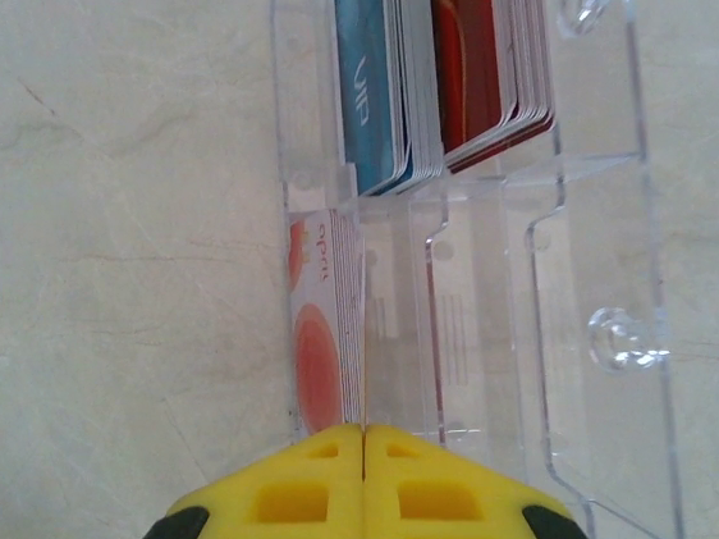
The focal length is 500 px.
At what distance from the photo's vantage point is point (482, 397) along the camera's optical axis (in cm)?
21.9

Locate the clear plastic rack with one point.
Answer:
[592,236]

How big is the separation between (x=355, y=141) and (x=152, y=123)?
0.100 meters

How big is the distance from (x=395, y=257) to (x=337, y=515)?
0.532ft

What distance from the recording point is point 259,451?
214mm

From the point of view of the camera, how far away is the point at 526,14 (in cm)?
13.1

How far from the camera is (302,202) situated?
0.218m

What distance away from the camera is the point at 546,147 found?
0.224 m

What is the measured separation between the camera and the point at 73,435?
0.689 ft

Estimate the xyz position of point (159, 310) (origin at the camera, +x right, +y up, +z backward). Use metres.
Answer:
(-0.085, -0.017, -0.214)

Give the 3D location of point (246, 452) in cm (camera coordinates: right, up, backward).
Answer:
(-4.8, -7.8, -21.4)

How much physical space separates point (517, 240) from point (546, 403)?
0.239 ft

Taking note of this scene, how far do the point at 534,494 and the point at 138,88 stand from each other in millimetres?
220

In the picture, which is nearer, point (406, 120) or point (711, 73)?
point (406, 120)

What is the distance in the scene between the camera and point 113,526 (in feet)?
0.688

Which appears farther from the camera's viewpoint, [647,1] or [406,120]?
[647,1]

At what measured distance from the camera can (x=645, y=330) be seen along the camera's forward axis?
224mm
